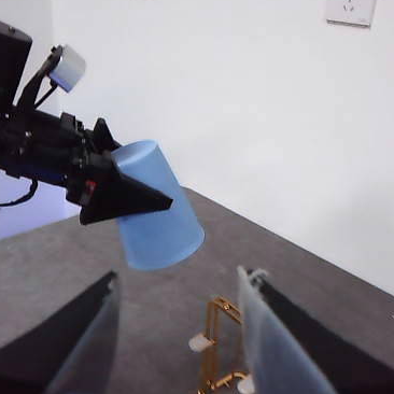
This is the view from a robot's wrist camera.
Input: Out of the point at (x=128, y=39) and the rack at pixel (x=211, y=364), which is closer in? Format: JSON
Output: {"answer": "rack at pixel (x=211, y=364)"}
Input: Out of the point at (x=299, y=389) and the point at (x=218, y=126), which is closer in? Format: JSON
Output: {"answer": "point at (x=299, y=389)"}
Input: Out of the point at (x=259, y=34) and the point at (x=221, y=127), which is closer in? Format: JSON
Output: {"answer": "point at (x=259, y=34)"}
Input: Out of the point at (x=225, y=49) and the point at (x=42, y=207), which is closer in? Format: JSON
Output: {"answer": "point at (x=225, y=49)"}
Input: Quick check: how far is the point at (x=128, y=39) from the rack at pixel (x=211, y=364), in centimeters? No need to be exact. Format: JSON
Output: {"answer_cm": 86}
Input: I need the actual distance from the point at (x=218, y=126) to the point at (x=299, y=389), not the on-screen one. I need it in centimeters. No need to be exact. Format: JSON
Output: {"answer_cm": 102}
Input: What's the spatial distance between the point at (x=225, y=49) and the point at (x=42, y=207), in centimeters? No need to be exact. Format: JSON
Output: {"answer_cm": 94}
Input: How far apart are the point at (x=259, y=34) and the point at (x=221, y=127) in real space, point to point, in centimeters? No need to be exact. Format: JSON
Output: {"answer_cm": 23}
